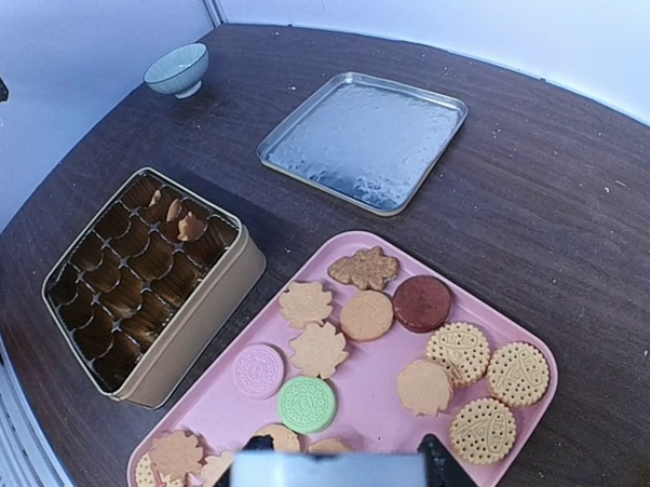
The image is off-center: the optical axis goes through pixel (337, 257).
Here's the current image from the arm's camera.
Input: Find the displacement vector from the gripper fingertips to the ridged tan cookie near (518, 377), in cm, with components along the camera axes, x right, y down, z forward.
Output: (12.6, 3.1, 13.7)
